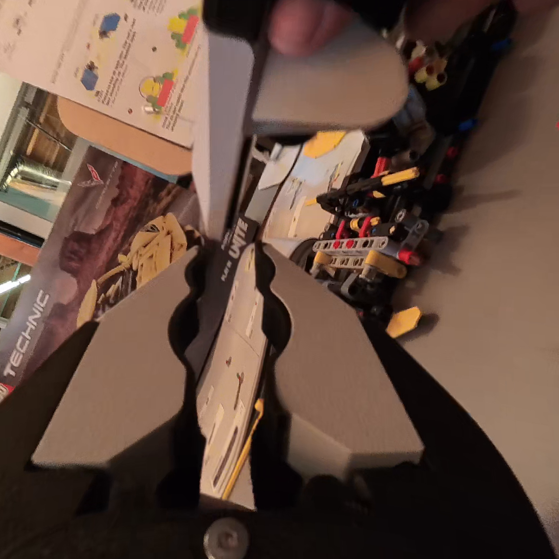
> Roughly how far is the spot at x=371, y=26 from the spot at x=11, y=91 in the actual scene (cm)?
432.6 centimetres.
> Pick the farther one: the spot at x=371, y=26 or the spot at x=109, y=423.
The spot at x=371, y=26.
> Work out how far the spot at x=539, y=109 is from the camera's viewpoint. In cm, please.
18.9 centimetres.
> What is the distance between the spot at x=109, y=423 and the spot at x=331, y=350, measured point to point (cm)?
4.9 centimetres.
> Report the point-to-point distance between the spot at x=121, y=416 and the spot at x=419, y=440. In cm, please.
5.5 centimetres.
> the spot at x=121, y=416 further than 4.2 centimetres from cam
Yes.
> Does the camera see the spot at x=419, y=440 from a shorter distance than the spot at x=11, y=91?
Yes.
